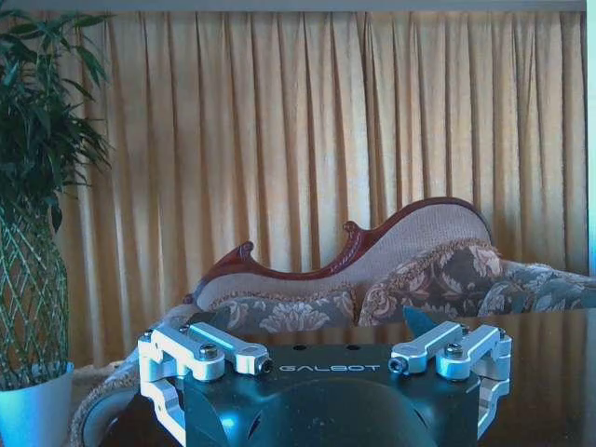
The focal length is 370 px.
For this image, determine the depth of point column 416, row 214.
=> About 2.01 m
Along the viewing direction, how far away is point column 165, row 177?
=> About 2.41 m
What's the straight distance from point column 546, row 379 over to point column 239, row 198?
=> About 2.11 m
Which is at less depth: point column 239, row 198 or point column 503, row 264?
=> Point column 503, row 264
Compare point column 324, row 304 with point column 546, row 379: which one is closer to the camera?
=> Point column 546, row 379
